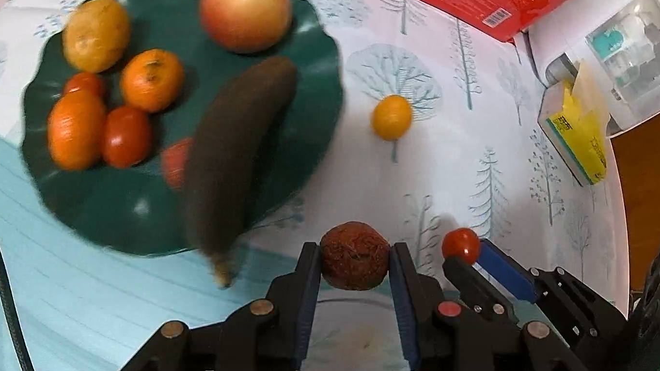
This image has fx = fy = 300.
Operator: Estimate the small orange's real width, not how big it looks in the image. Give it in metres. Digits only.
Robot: 0.029
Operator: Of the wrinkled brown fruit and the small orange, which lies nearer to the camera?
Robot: wrinkled brown fruit
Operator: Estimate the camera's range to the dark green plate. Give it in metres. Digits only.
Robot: 0.130
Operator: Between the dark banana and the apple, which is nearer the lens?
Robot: dark banana
